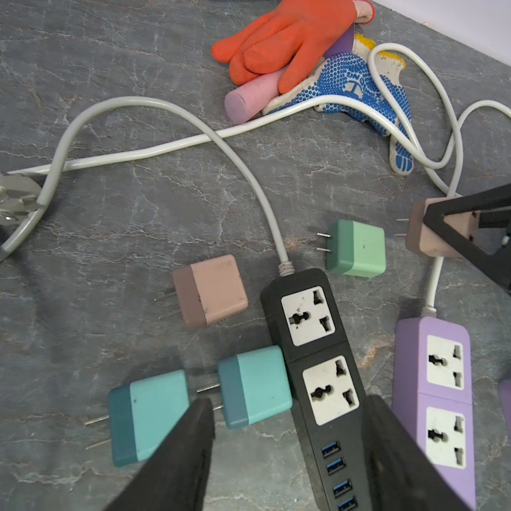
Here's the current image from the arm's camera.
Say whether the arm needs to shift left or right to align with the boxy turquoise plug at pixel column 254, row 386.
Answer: left
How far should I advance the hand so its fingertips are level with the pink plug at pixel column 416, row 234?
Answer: 16.0 centimetres
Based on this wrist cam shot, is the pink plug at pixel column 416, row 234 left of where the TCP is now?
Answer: no
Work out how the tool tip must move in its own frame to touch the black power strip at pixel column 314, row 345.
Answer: right by 2.5 centimetres, down by 6.2 centimetres, forward by 9.5 centimetres
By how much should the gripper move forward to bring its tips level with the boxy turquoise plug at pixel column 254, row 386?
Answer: 7.3 centimetres
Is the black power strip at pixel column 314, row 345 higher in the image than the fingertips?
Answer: yes
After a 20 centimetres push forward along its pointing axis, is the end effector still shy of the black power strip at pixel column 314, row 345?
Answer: no
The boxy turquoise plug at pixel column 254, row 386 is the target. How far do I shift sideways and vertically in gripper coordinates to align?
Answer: left by 1.7 centimetres, down by 7.5 centimetres
